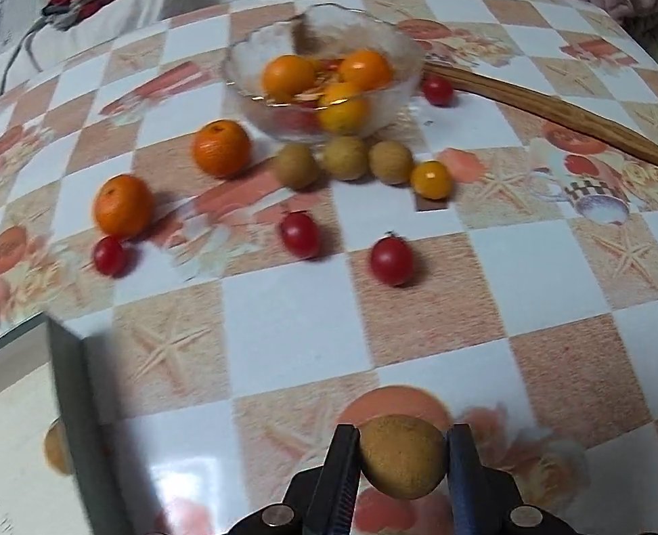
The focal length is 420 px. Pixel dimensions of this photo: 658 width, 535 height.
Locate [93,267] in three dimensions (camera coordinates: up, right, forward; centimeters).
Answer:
(0.5, -13.5, 21.2)

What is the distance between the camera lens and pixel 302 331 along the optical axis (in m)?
0.194

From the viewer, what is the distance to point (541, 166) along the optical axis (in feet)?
0.795

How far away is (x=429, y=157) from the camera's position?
0.249 m

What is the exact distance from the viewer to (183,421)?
0.175 metres

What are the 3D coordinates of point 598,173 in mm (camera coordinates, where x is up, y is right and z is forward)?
(72, 180, 239)

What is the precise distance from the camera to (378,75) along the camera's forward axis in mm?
255

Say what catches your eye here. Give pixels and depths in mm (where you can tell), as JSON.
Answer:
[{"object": "yellow tomato", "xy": [432, 180], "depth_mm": 218}, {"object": "brown round fruit", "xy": [403, 458], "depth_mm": 99}, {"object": "long wooden stick", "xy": [603, 138], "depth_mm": 252}, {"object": "grey-rimmed white tray", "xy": [61, 382], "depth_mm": 160}, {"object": "glass bowl", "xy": [393, 50]}]

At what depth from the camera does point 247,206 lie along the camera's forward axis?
238 millimetres

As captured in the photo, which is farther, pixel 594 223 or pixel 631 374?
pixel 594 223

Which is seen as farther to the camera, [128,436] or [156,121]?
[156,121]

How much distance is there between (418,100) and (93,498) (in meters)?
0.304

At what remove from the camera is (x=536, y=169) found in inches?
9.49

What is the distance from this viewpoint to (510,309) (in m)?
0.191

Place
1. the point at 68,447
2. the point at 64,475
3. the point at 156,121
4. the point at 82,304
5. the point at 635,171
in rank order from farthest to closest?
the point at 156,121
the point at 635,171
the point at 82,304
the point at 64,475
the point at 68,447

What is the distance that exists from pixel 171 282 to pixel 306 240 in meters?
0.078

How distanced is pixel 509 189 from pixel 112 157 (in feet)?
0.908

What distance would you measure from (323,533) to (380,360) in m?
0.117
